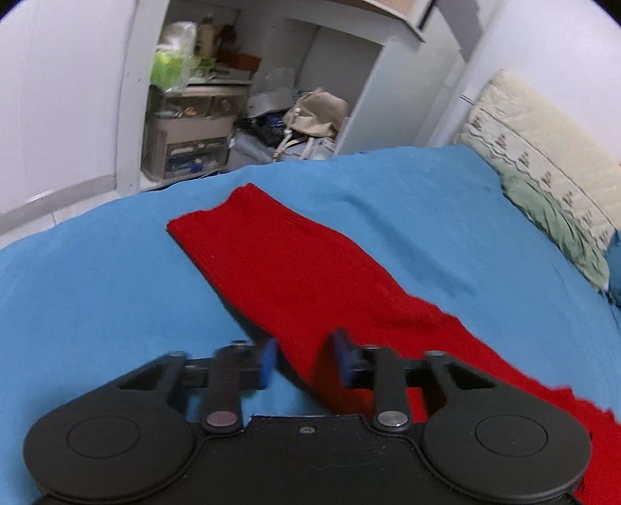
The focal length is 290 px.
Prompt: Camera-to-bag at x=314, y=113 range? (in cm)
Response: 68 cm.

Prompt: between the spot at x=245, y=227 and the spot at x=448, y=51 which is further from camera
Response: The spot at x=448, y=51.

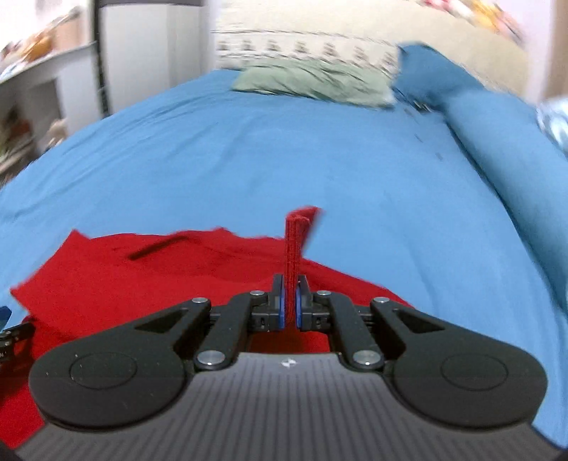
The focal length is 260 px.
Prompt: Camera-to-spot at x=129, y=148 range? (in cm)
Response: 53 cm.

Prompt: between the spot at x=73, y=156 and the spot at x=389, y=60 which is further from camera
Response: The spot at x=389, y=60.

